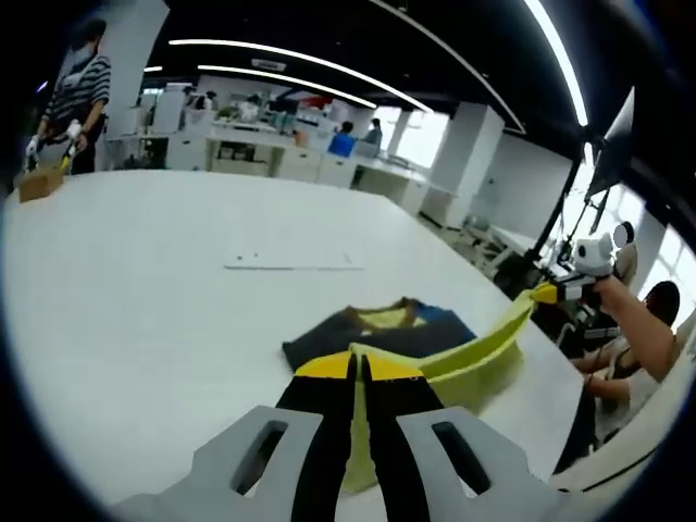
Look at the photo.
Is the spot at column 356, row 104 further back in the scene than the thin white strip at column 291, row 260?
yes
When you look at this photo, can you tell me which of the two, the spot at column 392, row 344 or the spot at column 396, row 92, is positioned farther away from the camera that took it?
the spot at column 396, row 92
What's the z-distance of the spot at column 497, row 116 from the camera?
3.03 m
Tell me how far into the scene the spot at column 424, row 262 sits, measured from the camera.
0.61 m
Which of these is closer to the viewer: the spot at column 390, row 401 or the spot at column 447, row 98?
the spot at column 390, row 401
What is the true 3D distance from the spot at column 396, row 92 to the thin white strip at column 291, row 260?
5.14 m
